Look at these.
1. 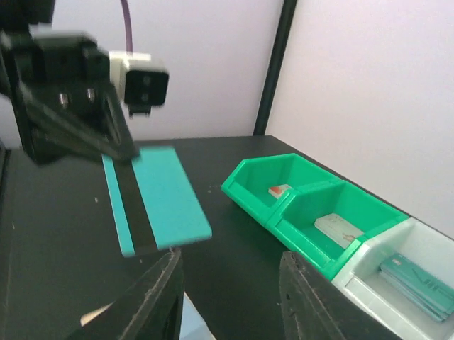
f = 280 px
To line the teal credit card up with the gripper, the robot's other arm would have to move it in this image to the right.
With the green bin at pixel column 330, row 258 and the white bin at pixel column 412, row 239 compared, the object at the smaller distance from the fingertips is the green bin.
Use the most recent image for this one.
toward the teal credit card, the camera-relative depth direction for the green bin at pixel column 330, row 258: closer
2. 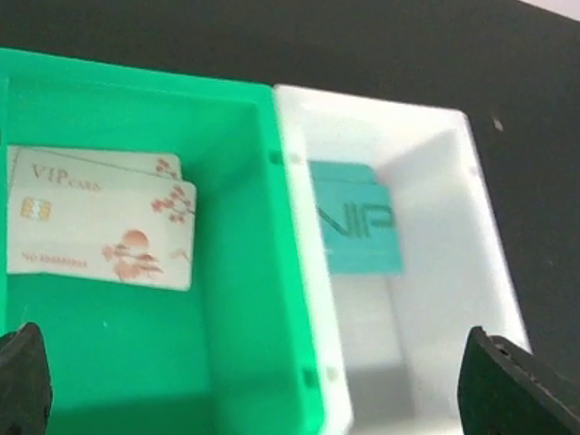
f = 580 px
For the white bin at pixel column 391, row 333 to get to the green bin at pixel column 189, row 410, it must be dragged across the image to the left.
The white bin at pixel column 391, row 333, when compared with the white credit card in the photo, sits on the right.
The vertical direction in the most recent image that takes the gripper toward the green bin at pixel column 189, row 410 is down.
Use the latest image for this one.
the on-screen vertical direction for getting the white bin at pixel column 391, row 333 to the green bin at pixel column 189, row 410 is down
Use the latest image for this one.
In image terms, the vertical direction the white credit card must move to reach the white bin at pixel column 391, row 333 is down.
